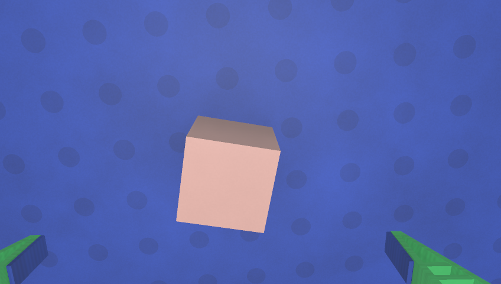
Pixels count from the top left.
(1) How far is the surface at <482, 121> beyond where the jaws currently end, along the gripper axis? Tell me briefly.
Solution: 8.5 cm more.
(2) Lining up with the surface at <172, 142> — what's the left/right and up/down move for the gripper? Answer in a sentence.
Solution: Shift it 3.1 cm left and 0.9 cm up.
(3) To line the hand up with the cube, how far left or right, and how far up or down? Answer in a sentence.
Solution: Go 0.1 cm right and 0.5 cm up.
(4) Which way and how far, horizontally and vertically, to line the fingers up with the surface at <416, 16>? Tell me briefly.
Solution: Just 9.1 cm right and 7.1 cm up.
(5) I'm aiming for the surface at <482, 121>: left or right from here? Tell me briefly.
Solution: From what I can see, right.
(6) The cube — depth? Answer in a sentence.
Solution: The cube sits about 14.1 cm away.
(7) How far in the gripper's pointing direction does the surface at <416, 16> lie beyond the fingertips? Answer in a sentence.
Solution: I'd say 8.2 cm.
